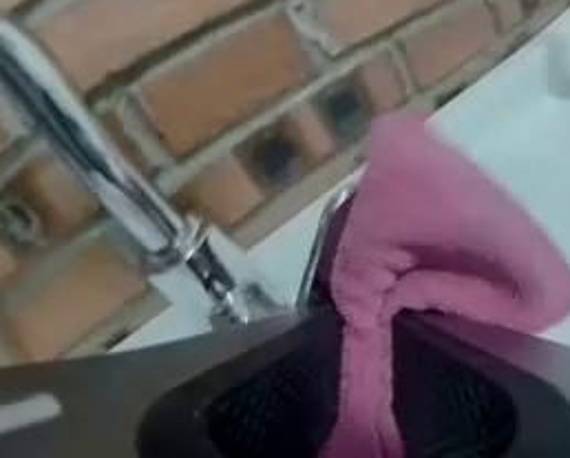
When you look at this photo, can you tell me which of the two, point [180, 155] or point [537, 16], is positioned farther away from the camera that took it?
point [537, 16]
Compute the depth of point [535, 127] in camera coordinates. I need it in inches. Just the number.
9.2
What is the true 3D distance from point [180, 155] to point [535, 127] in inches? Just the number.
11.5
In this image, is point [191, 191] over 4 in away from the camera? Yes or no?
yes
